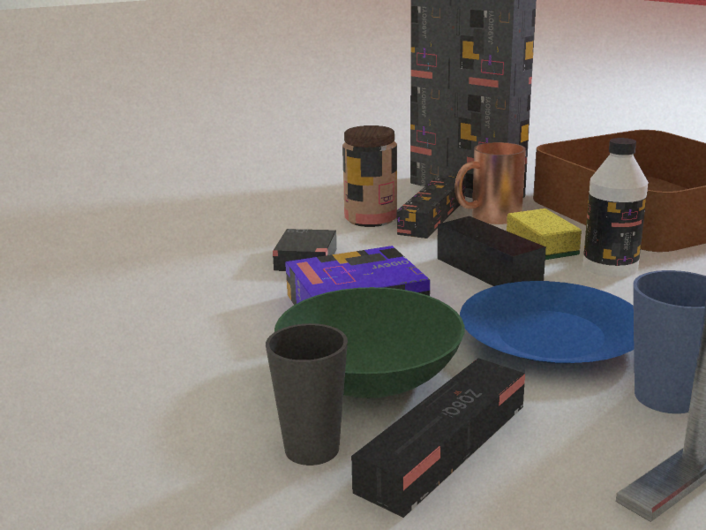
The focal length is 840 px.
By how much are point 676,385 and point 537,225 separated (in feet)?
1.302

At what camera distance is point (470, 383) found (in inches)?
28.40

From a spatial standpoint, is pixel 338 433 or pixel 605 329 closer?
pixel 338 433

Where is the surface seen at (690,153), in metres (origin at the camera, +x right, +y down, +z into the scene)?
(0.525, -0.174, 1.298)

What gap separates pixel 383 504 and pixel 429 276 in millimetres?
444

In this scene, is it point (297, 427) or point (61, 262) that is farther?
point (61, 262)

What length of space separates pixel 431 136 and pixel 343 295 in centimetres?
53.4

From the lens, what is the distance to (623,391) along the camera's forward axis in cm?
77.1

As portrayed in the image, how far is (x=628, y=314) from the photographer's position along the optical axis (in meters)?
0.879

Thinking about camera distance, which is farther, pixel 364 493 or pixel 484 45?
pixel 484 45

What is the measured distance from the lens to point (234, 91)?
218.1 cm

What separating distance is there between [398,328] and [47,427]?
348 millimetres

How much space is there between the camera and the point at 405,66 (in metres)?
2.474

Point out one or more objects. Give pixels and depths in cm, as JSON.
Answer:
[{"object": "mug", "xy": [494, 181], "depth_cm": 117.4}, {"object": "box", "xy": [436, 436], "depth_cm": 64.9}, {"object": "bottle", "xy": [615, 213], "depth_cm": 98.3}, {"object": "plate", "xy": [551, 321], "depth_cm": 89.7}]

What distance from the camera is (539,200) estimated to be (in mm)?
1271

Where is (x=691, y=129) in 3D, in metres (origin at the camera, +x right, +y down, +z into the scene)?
(0.682, -0.273, 1.683)

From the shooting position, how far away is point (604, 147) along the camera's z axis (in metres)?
1.339

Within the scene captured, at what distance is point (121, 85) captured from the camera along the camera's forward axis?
230.6 cm
